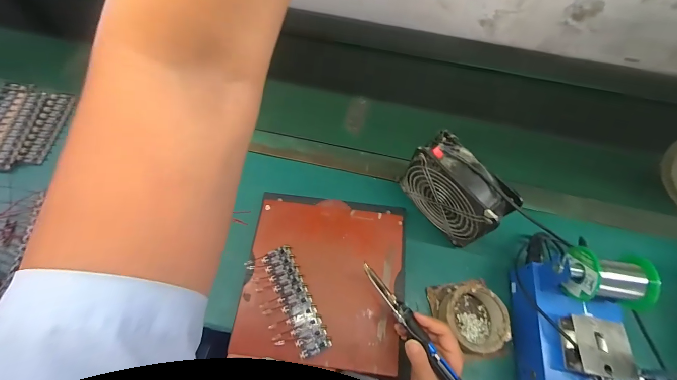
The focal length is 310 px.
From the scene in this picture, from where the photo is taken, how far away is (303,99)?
61.2cm

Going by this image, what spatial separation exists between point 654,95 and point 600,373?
0.505 m

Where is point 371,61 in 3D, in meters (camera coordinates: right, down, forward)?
(0.090, -0.350, 0.835)

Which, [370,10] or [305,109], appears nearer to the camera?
[305,109]

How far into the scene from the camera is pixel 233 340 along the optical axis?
1.371 ft

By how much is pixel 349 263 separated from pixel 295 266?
81 mm

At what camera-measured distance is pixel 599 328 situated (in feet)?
1.256

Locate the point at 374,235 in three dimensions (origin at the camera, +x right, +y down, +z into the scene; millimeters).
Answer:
(57, 72, 487)

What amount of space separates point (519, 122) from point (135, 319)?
0.853 m

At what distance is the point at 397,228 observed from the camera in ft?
1.629

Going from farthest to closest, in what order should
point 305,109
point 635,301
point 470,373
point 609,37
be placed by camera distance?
point 609,37 → point 305,109 → point 470,373 → point 635,301

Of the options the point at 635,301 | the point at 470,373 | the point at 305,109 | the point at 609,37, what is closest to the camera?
the point at 635,301

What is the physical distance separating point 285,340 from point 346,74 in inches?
19.51

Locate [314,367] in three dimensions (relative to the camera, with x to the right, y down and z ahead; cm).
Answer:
(-3.3, 23.6, 41.0)

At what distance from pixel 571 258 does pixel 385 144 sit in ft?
1.976

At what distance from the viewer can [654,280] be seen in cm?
36.8

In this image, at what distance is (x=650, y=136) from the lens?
565 millimetres

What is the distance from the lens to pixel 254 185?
54.3 centimetres

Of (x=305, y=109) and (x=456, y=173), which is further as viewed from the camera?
(x=305, y=109)

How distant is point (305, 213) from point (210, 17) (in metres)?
0.389

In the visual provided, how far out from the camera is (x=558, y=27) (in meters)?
0.712

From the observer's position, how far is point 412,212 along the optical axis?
0.537 metres

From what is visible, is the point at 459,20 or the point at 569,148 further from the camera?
the point at 459,20
